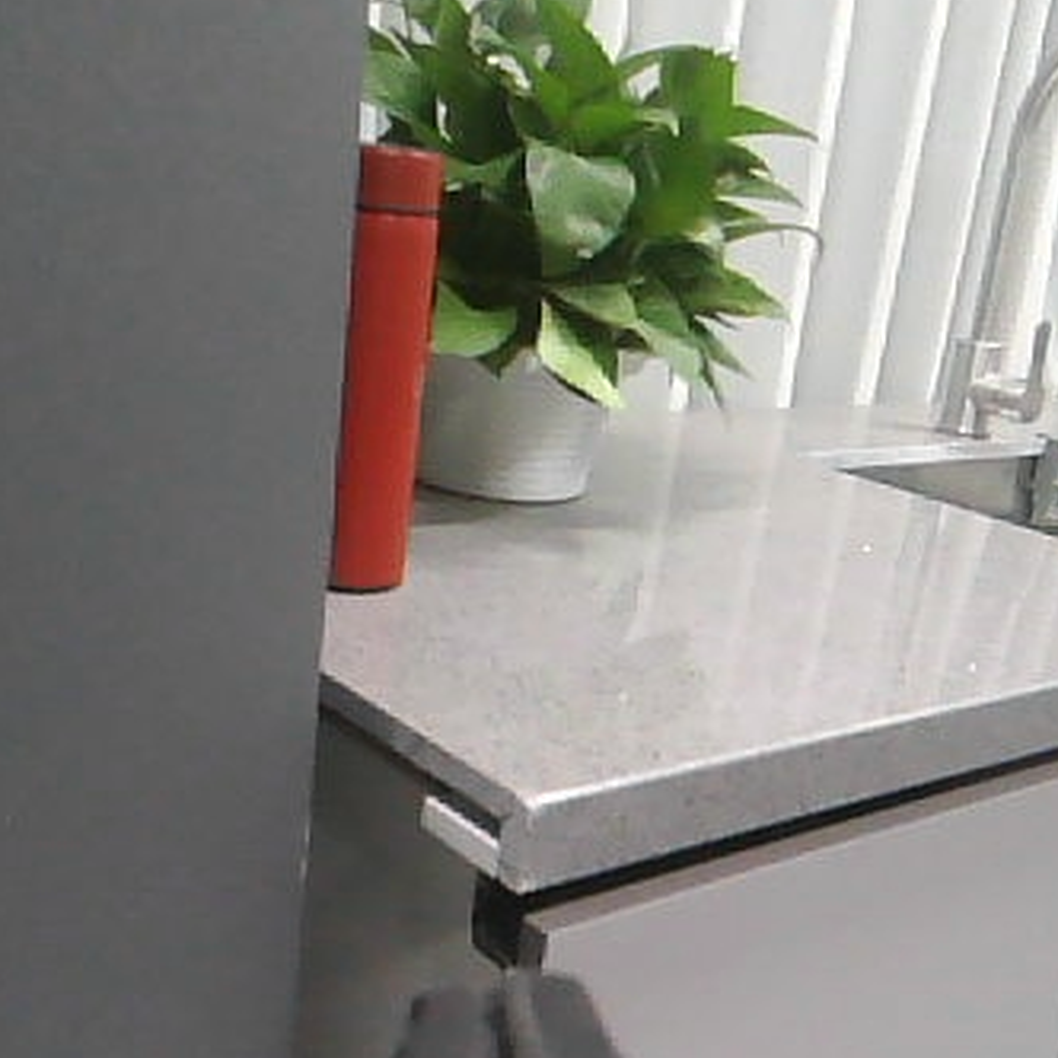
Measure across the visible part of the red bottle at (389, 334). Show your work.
True size ≈ 23.5 cm
Edge pixels: (370, 590), (404, 148)
Apparent size = √((404 - 370)² + (590 - 148)²) = 443 px
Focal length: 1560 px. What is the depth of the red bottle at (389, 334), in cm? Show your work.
Distance = focal length × true size / apparent size = 1560 × 23.5 / 443 = 82.8 cm
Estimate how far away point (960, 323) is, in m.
1.708
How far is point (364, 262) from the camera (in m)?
0.790
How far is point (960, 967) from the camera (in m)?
0.904
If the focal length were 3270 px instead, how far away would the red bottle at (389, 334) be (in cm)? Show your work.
Distance = focal length × true size / apparent size = 3270 × 23.5 / 443 = 173.5 cm
